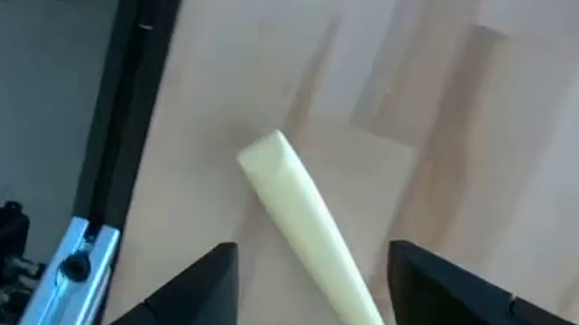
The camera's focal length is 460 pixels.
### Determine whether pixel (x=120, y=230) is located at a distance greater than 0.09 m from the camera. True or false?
True

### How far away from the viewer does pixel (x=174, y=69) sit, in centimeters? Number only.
16.5

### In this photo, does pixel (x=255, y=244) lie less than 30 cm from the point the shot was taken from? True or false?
True

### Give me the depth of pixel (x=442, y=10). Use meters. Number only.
0.162

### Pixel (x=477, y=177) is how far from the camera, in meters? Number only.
0.175

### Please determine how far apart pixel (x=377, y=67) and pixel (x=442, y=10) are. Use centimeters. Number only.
2.9

